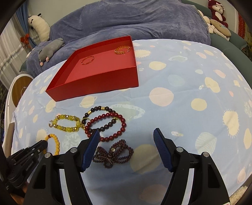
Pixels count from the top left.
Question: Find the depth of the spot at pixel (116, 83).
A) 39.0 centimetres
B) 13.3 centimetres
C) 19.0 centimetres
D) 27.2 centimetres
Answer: C

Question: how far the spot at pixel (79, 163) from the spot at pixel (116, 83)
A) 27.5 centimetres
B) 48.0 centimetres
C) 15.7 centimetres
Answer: C

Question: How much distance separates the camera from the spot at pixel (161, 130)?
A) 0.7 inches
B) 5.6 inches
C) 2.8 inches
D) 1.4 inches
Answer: B

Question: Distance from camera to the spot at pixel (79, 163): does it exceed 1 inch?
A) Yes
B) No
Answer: A

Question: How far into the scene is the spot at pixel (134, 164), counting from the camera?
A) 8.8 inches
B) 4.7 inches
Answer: B

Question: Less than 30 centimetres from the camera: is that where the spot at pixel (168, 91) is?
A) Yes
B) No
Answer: A

